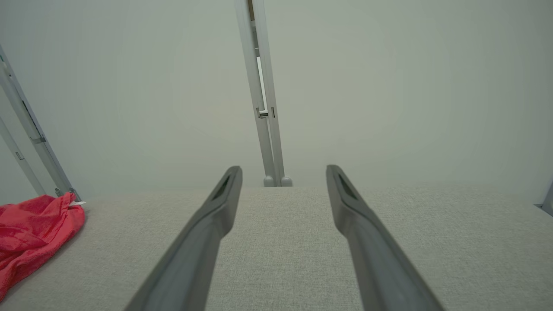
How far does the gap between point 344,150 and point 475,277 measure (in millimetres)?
514

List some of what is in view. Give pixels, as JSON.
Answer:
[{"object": "garment", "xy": [30, 233]}]

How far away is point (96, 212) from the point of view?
0.493 m

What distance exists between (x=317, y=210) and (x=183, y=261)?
0.354 m

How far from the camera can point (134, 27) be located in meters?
0.684

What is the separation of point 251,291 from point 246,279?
0.062 ft

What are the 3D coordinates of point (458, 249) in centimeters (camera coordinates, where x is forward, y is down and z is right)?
(27.9, 13.0, 24.4)

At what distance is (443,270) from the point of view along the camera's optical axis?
25.5 centimetres

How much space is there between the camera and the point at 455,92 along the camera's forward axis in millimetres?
609

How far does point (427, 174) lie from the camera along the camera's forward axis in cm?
71.9

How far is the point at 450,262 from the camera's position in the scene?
264mm

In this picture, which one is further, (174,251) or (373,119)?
(373,119)

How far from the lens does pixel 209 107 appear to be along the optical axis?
0.755m

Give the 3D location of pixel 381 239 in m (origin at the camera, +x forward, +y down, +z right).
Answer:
(0.070, 0.028, 0.034)

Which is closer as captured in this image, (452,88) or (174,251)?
(174,251)

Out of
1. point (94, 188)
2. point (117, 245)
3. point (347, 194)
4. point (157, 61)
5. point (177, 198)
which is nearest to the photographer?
point (347, 194)

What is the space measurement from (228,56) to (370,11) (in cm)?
42.8

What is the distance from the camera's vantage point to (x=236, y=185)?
100 mm
